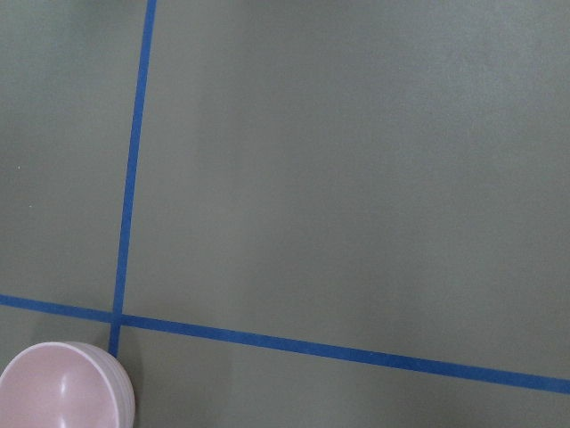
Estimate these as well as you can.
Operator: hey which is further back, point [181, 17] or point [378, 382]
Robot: point [181, 17]
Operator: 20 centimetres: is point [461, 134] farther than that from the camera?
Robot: yes
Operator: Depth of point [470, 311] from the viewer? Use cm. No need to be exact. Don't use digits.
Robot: thirty-one centimetres
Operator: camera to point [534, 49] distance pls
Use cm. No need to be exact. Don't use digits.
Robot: thirty-two centimetres
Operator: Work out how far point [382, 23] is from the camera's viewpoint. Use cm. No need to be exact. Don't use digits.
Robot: thirty-four centimetres
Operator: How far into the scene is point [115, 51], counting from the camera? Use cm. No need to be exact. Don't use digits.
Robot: forty centimetres
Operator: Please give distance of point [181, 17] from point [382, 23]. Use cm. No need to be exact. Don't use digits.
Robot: nineteen centimetres
